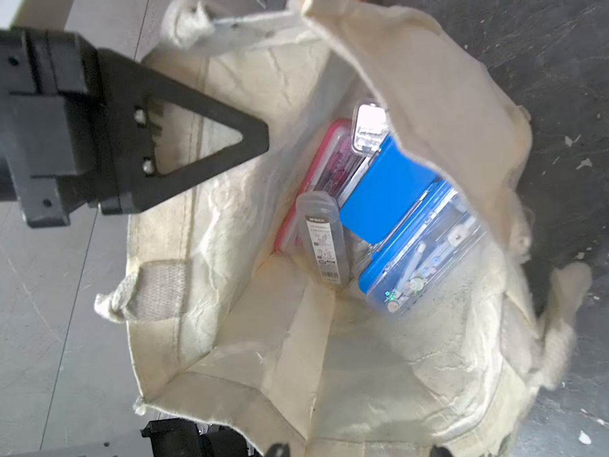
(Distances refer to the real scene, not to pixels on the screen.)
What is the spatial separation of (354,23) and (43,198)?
134 millimetres

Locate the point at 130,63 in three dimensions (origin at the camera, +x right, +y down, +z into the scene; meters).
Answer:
(-0.072, -0.065, 0.173)

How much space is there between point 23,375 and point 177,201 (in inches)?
23.56

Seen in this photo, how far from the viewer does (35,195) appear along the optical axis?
0.152m

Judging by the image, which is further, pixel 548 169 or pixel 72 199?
pixel 548 169

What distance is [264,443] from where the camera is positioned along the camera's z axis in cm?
21.2

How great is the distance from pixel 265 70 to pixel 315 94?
0.121 feet

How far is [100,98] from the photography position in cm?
16.7

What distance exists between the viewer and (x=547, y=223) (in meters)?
0.276

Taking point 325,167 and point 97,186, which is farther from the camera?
point 325,167

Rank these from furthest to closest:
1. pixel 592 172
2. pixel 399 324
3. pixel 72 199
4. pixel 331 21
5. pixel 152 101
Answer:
1. pixel 399 324
2. pixel 592 172
3. pixel 152 101
4. pixel 72 199
5. pixel 331 21

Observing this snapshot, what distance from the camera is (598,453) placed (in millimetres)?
212

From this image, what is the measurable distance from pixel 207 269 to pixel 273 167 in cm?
7.4

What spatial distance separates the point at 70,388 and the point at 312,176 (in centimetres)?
58.8

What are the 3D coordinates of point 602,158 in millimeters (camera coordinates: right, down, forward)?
(245, -54, 256)

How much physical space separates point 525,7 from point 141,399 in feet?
1.498

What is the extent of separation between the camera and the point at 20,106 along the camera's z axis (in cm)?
14.6

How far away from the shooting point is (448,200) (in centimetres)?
28.8

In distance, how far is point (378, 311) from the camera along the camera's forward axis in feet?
1.180

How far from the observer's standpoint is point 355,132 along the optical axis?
0.321 meters

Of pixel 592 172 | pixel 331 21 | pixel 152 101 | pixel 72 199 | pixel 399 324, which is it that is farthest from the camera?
pixel 399 324

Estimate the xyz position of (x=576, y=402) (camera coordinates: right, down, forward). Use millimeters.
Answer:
(210, 125, 229)
